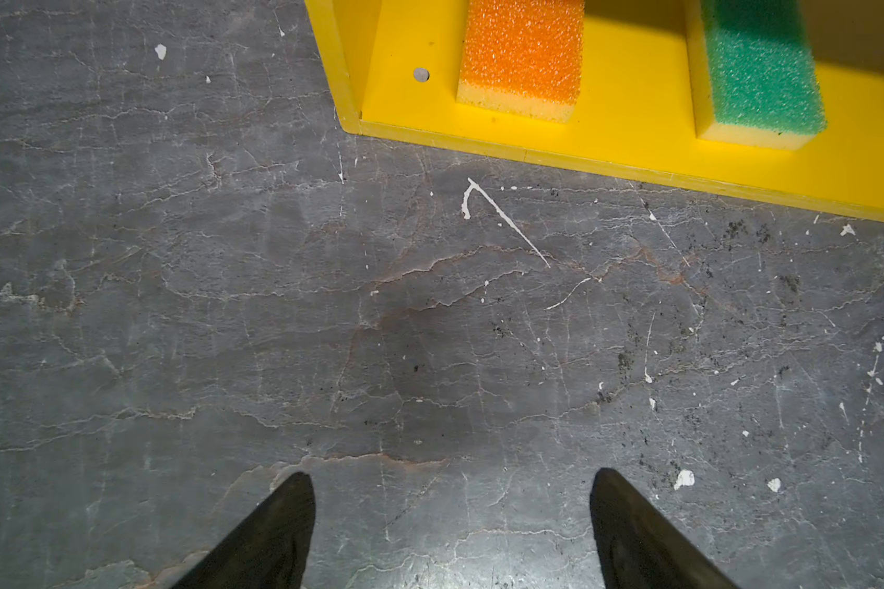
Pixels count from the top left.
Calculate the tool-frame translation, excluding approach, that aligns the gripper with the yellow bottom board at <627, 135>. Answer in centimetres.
Shift 11.1 centimetres to the right and 7.4 centimetres up.
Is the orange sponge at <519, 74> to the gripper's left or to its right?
The answer is right.
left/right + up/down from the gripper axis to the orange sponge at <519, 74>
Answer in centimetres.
The alignment correction needed for the orange sponge at <519, 74> in the gripper's frame is 4.0 centimetres to the right and 10.4 centimetres up.
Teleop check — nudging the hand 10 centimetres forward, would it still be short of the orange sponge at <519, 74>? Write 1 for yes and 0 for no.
1
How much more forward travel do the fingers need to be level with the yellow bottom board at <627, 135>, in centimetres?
Approx. 17.4 centimetres.
